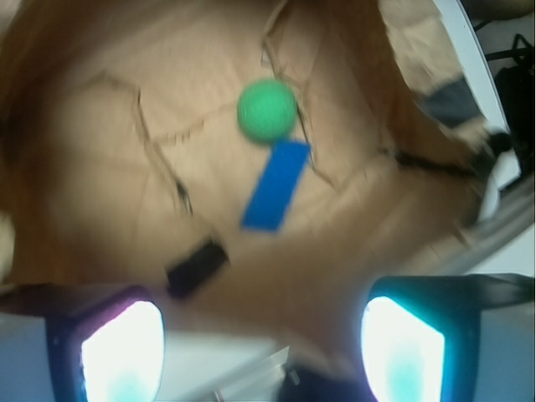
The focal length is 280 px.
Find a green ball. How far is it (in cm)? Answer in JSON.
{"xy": [265, 110], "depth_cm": 17.1}
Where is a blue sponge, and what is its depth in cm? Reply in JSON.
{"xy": [276, 184], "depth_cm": 19.6}
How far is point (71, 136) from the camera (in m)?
0.190
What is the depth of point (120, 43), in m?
0.184
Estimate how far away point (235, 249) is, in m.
0.217
